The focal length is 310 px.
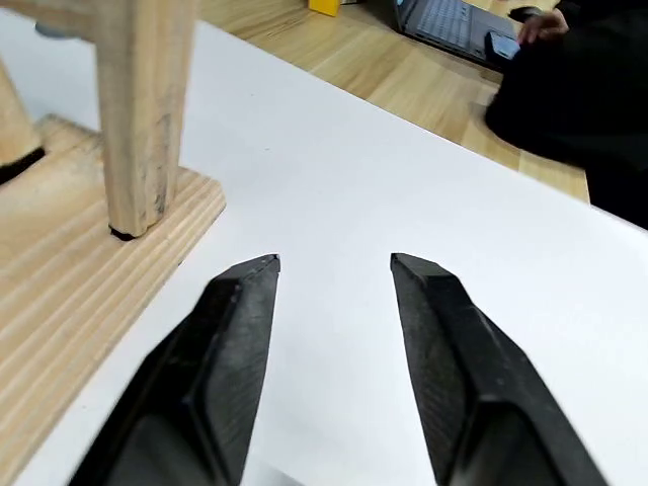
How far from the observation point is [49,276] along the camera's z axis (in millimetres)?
161

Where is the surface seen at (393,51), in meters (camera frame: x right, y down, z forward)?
(0.110, -0.355, 0.538)

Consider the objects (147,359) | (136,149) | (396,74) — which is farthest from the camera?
(396,74)

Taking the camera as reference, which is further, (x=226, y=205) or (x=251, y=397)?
(x=226, y=205)

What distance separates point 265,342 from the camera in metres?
0.086

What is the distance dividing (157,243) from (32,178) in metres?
0.092

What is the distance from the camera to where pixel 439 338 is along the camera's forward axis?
2.46 inches

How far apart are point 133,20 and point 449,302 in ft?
0.426

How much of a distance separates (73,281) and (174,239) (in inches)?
2.20

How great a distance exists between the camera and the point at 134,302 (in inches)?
6.84

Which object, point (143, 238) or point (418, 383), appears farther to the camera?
point (143, 238)

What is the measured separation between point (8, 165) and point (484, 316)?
0.276 m

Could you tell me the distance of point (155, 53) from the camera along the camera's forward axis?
0.115m

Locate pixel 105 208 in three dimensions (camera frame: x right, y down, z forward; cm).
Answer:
(-14.0, -2.9, 19.2)

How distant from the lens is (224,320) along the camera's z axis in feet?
0.208

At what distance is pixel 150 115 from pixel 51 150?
0.448 feet

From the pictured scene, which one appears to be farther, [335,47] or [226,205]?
[335,47]

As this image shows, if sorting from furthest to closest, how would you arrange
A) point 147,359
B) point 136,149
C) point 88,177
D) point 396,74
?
point 396,74, point 88,177, point 136,149, point 147,359

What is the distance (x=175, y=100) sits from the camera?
14.4cm

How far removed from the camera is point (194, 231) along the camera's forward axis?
0.701 ft

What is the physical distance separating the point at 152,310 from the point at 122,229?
0.169 ft

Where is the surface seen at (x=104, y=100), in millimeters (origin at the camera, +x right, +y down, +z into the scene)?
(-90, -61, 123)

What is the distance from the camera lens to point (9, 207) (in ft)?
0.582
